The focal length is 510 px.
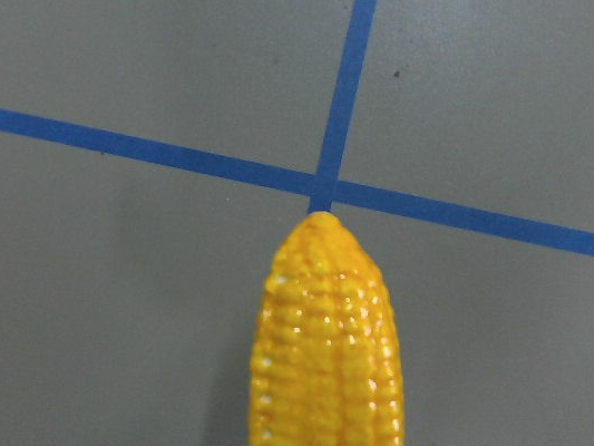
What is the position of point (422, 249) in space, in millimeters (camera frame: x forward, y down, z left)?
(233, 12, -56)

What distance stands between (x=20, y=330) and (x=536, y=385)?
0.235m

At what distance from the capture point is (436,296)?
0.765 feet

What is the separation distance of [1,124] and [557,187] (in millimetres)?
255

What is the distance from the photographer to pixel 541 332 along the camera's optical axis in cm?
23.3

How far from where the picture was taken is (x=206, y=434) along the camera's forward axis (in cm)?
23.3

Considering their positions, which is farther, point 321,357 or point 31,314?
point 31,314

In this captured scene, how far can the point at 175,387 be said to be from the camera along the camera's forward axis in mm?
233

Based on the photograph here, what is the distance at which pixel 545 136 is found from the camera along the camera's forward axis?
0.766 feet

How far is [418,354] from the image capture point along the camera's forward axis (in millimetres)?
233

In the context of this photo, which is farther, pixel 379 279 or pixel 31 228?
pixel 31 228

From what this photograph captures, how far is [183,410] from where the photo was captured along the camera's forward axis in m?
0.233

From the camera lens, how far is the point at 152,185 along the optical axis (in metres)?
0.234

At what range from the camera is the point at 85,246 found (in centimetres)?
23.3

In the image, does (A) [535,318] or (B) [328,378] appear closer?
(B) [328,378]

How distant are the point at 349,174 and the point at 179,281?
9.1cm

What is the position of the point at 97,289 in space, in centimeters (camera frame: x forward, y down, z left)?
(23.3, 3.0, 9.2)

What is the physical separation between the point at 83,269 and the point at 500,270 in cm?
18.9

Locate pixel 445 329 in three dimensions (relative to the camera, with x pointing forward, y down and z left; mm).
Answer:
(233, 48, -66)

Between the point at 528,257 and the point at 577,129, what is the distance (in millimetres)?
61

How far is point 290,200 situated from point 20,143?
12.8cm
